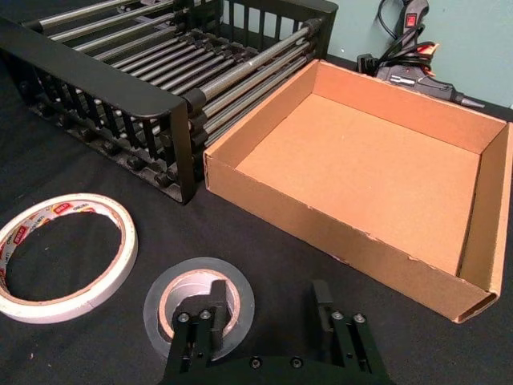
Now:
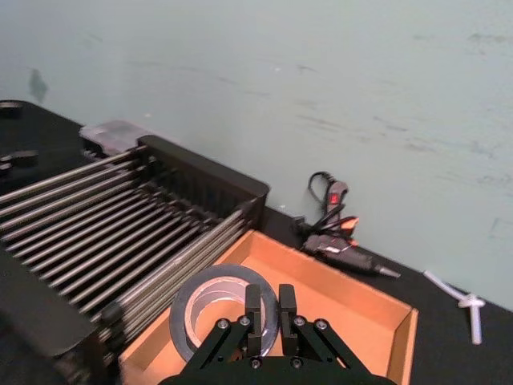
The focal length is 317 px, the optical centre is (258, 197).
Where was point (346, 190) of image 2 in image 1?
[426, 9]
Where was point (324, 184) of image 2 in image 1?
[397, 8]
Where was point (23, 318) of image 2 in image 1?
[107, 94]
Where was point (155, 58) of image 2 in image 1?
out of view
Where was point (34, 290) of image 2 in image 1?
[109, 76]
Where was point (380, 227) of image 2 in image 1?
[462, 55]
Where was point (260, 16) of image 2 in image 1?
out of view
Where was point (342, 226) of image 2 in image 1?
[420, 52]
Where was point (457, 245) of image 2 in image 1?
out of view
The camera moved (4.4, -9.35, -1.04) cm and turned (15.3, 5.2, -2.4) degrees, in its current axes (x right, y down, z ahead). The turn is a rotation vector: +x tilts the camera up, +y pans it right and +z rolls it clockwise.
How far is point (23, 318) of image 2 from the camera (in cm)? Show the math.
Match in image 1: (107, 94)
Lens distortion: small
With the camera's turn undone = (107, 94) rotated by (-15.3, -5.2, 2.4) degrees = (82, 173)
Parallax in y = 173 − 318 = -145 px
Pixels from centre = 173 − 197 = -24 px
Depth = (focal length × move down − pixels from centre × move ahead) ÷ parallax = (317 × (-9.35) − (-24) × (-1.04)) ÷ (-145) = (-2963.95 − 24.96) ÷ (-145) = -2988.91 ÷ (-145) = 20.6 cm
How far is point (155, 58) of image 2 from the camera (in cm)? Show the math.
Match in image 1: out of view, so can't triangulate
Estimated depth ≈ 51.4 cm
